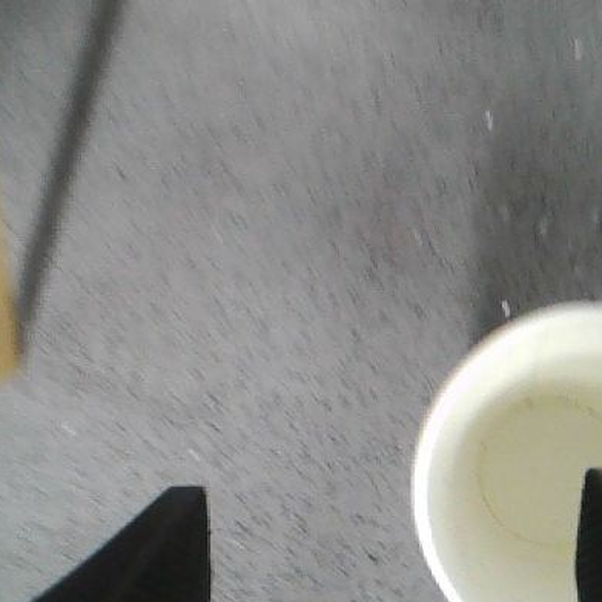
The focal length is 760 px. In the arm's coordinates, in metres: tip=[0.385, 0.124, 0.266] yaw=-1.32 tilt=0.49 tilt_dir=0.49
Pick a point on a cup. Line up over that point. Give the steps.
Cup: at (530, 461)
Going straight down, the gripper lands at: (423, 482)
Offset right in the image: about 0.033 m
Offset up in the image: about 0.001 m
Image right, in the arm's axes = (cos(yaw), sin(yaw)) = (cos(-1.32), sin(-1.32)) = (0.248, -0.969)
Image up, in the arm's axes = (-sin(yaw), cos(yaw)) = (0.969, 0.248)
Move = offset right * image right + offset up * image up = 0.033 * (0.248, -0.969) + 0.001 * (0.969, 0.248) = (0.009, -0.032) m
Goal = tip + move = (0.385, 0.124) + (0.009, -0.032) = (0.394, 0.092) m
Length of the move = sqrt(0.009^2 + (-0.032)^2) = 0.033 m
Already lined up (within 0.02 m)? 0.033 >= 0.02, so no
